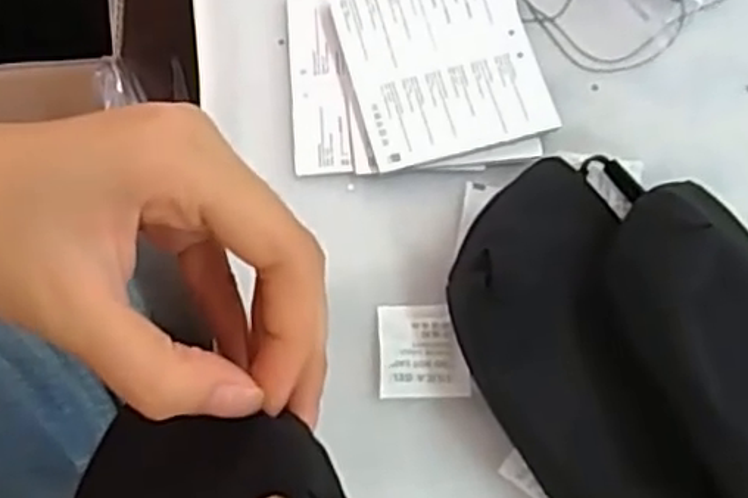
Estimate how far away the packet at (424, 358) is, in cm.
39.1
